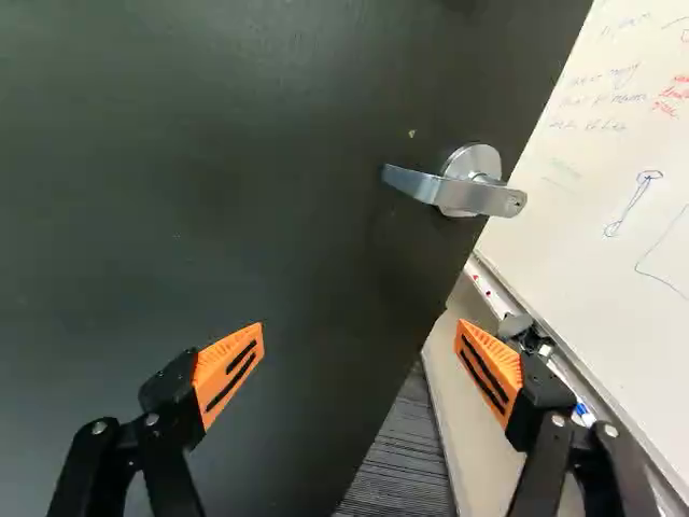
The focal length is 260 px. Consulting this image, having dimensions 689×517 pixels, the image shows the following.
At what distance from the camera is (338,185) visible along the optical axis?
253mm

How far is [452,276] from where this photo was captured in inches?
15.36

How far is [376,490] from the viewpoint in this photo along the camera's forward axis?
874 mm

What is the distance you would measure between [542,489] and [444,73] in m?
0.295

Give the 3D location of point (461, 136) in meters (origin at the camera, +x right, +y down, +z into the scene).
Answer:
(0.113, -0.142, 0.274)

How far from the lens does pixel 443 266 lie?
371 millimetres

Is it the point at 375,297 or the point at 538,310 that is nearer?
the point at 375,297

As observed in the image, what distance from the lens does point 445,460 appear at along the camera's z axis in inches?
39.88

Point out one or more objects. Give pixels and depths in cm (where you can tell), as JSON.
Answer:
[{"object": "whiteboard", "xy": [614, 162], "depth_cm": 58.3}, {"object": "silver lever handle", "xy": [458, 192], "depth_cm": 22.4}, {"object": "dark door", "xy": [214, 162]}]

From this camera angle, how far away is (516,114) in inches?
11.17

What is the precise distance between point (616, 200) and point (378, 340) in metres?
0.621

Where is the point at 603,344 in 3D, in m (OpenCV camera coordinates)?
(0.504, 0.152, 0.515)

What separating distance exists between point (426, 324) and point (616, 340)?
39.8 cm

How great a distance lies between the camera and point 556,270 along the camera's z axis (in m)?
0.672

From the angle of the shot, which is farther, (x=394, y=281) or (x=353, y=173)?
(x=394, y=281)

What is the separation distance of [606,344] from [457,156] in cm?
53.5

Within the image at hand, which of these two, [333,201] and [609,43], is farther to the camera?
[609,43]

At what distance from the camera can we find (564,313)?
2.025 feet
